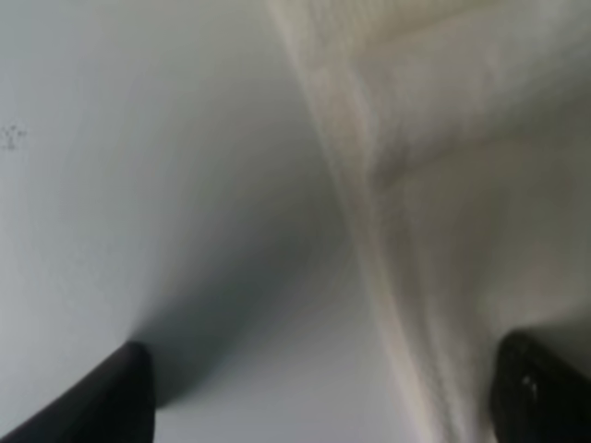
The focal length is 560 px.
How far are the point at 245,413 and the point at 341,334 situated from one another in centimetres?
2.9

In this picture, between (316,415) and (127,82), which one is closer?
(127,82)

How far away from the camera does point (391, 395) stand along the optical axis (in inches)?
4.94

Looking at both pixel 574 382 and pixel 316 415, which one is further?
pixel 316 415

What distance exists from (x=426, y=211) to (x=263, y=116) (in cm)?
3.5

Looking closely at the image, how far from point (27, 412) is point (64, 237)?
42 mm

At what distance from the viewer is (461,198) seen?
0.349 ft

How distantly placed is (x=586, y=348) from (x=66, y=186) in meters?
0.108

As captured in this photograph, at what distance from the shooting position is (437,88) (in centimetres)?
9.8

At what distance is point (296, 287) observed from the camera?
0.374ft

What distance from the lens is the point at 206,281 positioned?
11.2 cm

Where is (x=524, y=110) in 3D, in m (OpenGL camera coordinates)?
(0.041, 0.019, -0.101)

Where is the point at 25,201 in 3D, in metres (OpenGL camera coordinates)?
(-0.048, 0.003, -0.101)

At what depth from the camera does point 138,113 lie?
0.319ft

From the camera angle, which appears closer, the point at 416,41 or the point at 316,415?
the point at 416,41

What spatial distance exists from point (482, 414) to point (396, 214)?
0.163 ft

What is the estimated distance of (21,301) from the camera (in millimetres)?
109

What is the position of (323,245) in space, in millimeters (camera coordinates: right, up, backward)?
(6, -5, -111)

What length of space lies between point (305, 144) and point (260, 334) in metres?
0.042

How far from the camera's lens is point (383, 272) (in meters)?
0.112

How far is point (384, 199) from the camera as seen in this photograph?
10.6 centimetres
